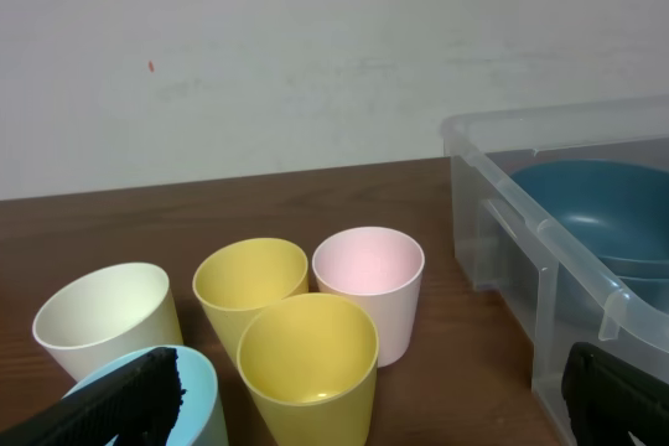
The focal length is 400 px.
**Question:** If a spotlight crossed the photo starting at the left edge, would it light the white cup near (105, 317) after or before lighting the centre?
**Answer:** Before

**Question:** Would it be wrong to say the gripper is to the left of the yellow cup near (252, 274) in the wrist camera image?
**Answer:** Yes

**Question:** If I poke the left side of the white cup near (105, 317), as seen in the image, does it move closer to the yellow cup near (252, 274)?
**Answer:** Yes

